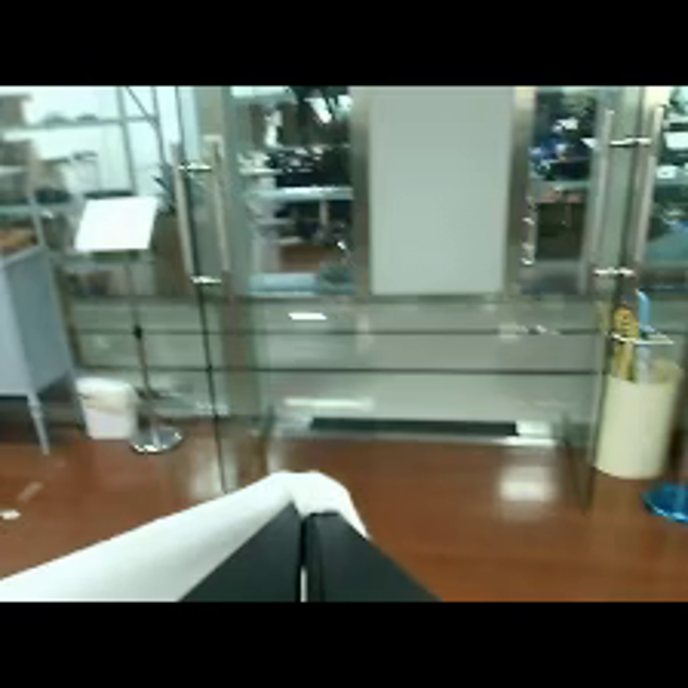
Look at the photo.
**Question:** The surface at (136, 225) — depth, in m? Reply in plain English.
**Answer:** It's about 2.76 metres away.

**Question:** Find the distance between the surface at (225, 582) and the camera. Give it in m. Reply in plain English.
**Answer:** 0.14 metres, roughly.

**Question:** In three-dimensional space, how far apart are the surface at (136, 225) and the surface at (225, 582), in m? Reply in plain English.
**Answer:** Close to 2.77 metres.

